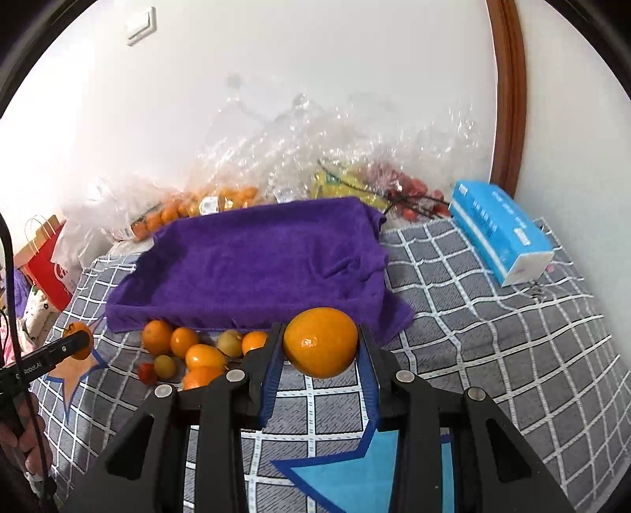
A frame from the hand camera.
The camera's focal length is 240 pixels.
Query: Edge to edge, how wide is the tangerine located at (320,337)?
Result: approx. 3.3 centimetres
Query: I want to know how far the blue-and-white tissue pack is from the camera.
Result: approx. 20.1 centimetres
